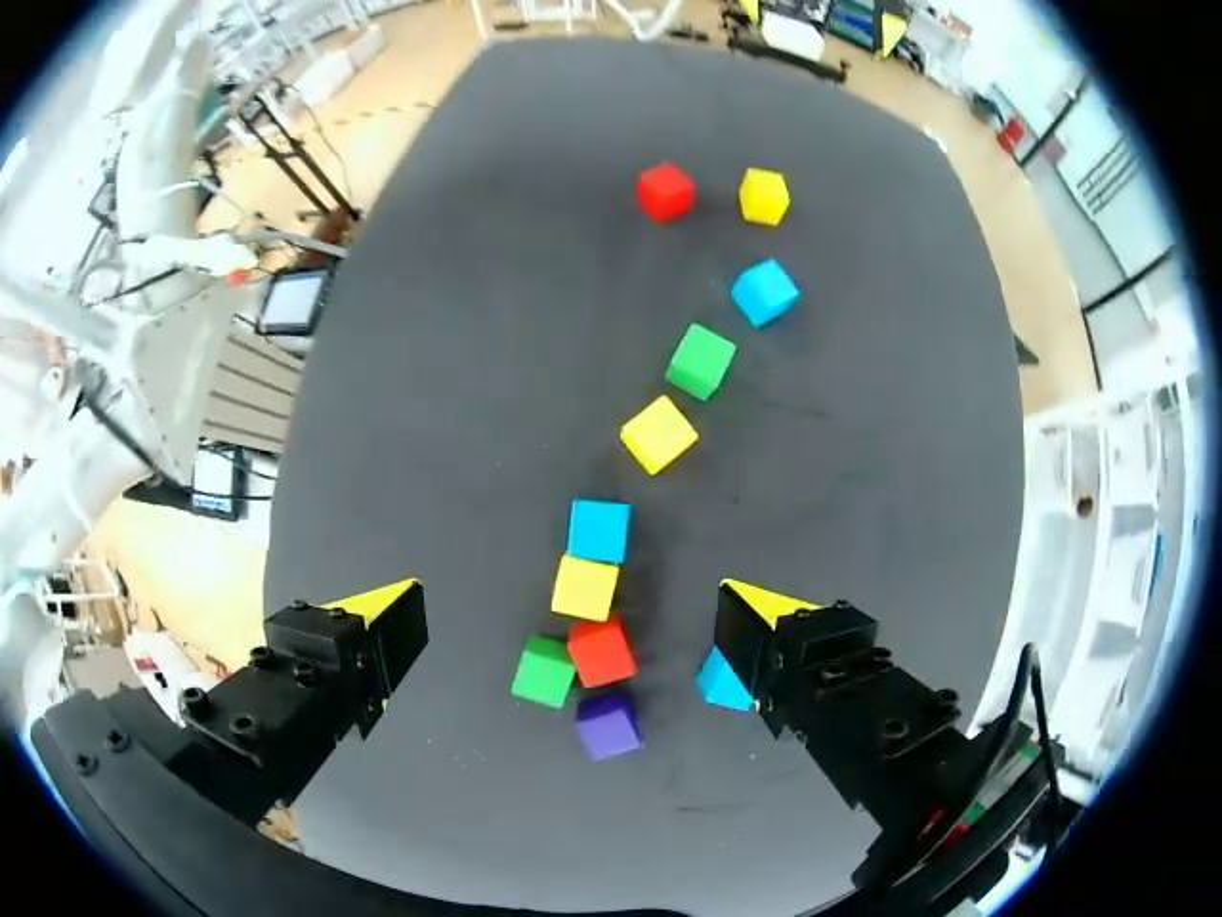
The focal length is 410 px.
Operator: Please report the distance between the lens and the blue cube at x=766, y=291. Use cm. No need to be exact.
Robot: 22 cm from the camera.
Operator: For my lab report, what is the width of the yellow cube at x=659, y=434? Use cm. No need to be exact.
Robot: 3 cm or so.
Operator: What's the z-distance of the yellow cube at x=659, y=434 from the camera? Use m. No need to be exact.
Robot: About 0.21 m.
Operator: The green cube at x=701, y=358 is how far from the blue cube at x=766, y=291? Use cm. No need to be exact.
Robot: Somewhere around 7 cm.
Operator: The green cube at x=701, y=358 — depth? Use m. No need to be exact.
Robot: About 0.22 m from the camera.
